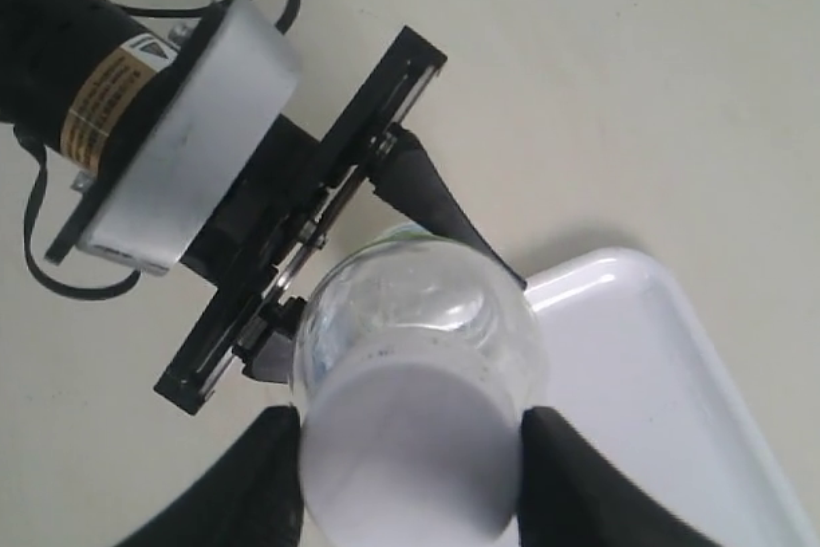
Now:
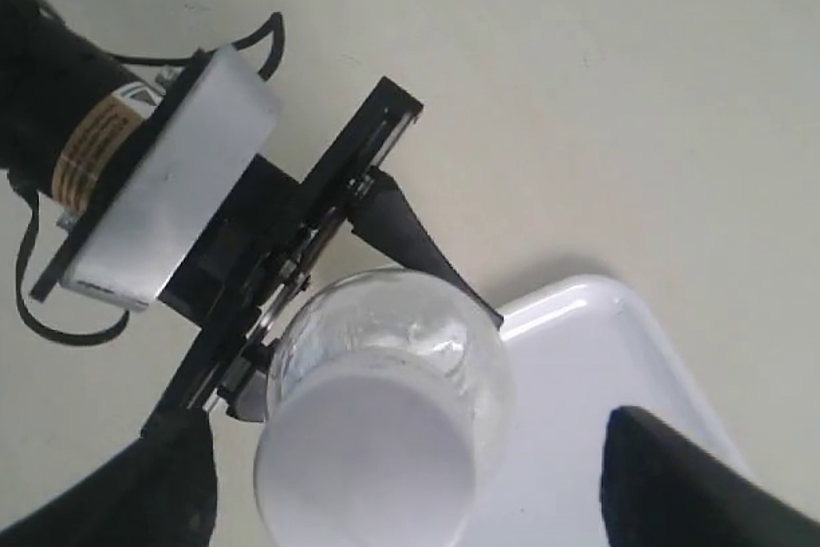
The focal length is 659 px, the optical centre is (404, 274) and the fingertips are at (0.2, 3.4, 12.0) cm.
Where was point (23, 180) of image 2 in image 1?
[30, 135]
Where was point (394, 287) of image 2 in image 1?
[423, 258]
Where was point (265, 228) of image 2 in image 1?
[284, 188]
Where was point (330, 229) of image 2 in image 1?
[349, 189]
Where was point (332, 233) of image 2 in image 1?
[352, 193]
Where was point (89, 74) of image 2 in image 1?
[95, 25]
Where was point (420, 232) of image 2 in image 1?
[444, 194]
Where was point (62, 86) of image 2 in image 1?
[68, 39]
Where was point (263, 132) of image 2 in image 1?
[285, 91]
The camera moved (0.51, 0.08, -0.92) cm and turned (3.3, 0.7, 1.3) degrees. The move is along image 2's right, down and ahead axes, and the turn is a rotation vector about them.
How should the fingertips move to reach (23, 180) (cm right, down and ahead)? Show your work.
Match in image 1: (30, 135)
Lens distortion: small
With the camera's turn undone = (30, 135) rotated by (-3.3, -0.7, -1.3) degrees = (20, 182)
Parallax in x = 20 - 23 = -3 px, too small to triangulate
Estimated depth ≈ 24.3 cm
Right of the camera ≈ -13.9 cm
Down from the camera ≈ -3.4 cm
Offset = (right, down, depth) - fingertips = (-13.9, -3.4, 24.3) - (0.2, 3.4, 12.0) = (-14.1, -6.8, 12.3) cm
Between the fingers? no
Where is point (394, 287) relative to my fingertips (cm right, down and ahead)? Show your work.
Match in image 1: (423, 258)
Lens distortion: small
With the camera's turn undone = (423, 258) rotated by (-3.3, -0.7, -1.3) degrees = (415, 296)
Parallax in x = 415 - 394 = 21 px
Pixels from centre = 415 - 404 = 11 px
Depth = (focal length * move right - pixels from centre * move ahead) / parallax = (659 * 0.51 - 11 * (-0.92)) / 21 = (336.09 - (-10.12)) / 21 = 346.21 / 21 = 16.5 cm
Right of the camera = (x - centre x) * depth / focal length = (394 - 404) * 16.5 / 659 = -0.3 cm
Down from the camera = (y - centre y) * depth / focal length = (287 - 274) * 16.5 / 659 = 0.3 cm
Offset = (right, down, depth) - fingertips = (-0.3, 0.3, 16.5) - (0.2, 3.4, 12.0) = (-0.5, -3.1, 4.5) cm
Between the fingers? no
